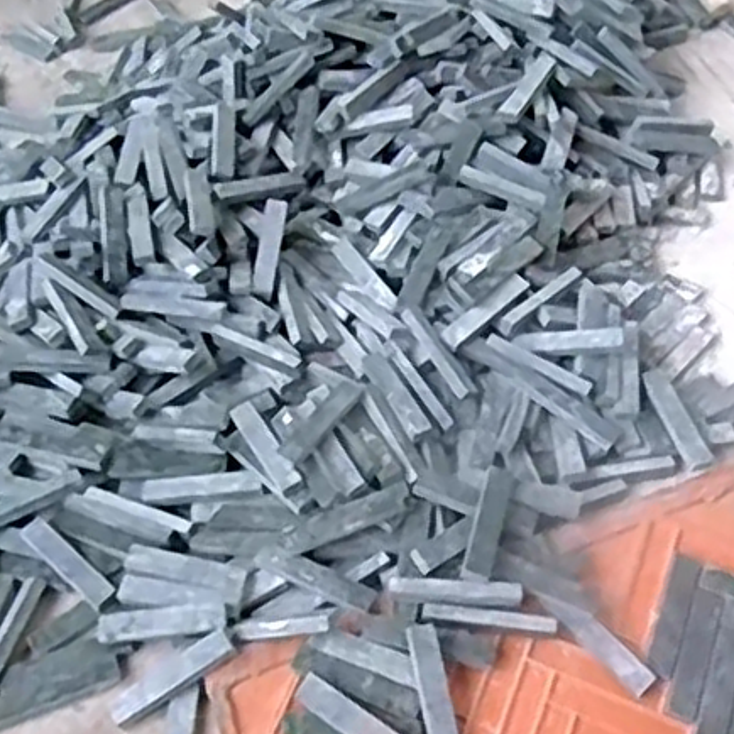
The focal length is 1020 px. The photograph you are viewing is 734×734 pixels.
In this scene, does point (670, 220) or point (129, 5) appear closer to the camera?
point (670, 220)

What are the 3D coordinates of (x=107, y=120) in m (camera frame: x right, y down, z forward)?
(-0.186, -0.176, 0.725)

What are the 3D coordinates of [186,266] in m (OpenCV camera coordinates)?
(-0.104, -0.058, 0.585)

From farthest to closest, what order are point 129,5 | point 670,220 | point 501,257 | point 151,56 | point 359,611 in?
1. point 129,5
2. point 151,56
3. point 670,220
4. point 501,257
5. point 359,611

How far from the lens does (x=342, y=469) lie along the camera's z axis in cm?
51.7

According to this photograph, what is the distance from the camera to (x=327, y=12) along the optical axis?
2.156 ft

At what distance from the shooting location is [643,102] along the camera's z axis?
68.4cm

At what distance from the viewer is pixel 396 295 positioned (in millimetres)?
588

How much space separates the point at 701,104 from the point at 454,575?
41.4 centimetres

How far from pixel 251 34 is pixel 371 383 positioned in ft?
0.88

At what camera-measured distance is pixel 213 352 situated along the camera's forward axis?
23.60 inches

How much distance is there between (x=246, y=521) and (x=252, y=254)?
0.17 meters

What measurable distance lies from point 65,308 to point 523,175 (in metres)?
0.28

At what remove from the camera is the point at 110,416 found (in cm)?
56.3

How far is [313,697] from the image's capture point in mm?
465

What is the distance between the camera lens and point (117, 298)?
597 millimetres

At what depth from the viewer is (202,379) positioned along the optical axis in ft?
1.90

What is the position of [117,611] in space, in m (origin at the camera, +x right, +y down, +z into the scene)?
(-0.121, 0.119, 0.503)

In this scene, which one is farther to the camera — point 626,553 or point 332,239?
point 332,239

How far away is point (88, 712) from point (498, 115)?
409 mm

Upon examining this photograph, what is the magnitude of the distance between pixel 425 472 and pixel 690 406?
153 mm

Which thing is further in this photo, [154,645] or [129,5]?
[129,5]

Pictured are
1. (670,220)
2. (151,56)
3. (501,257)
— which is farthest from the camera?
(151,56)
